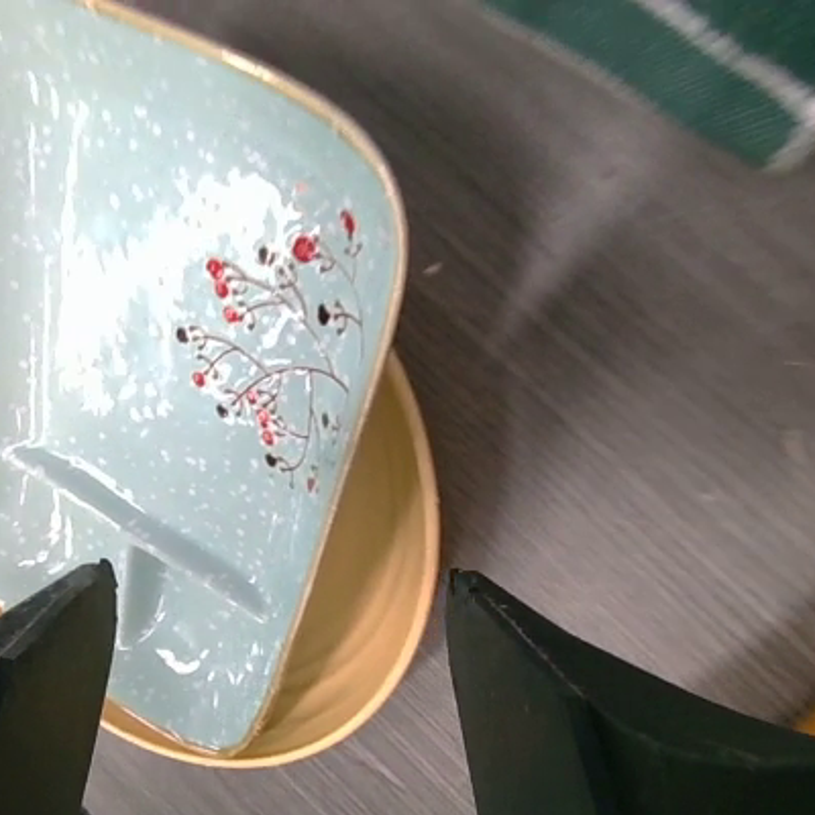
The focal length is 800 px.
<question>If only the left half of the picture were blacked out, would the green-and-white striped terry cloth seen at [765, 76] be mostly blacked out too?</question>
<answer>no</answer>
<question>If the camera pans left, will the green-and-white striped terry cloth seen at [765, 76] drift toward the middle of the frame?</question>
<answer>no</answer>
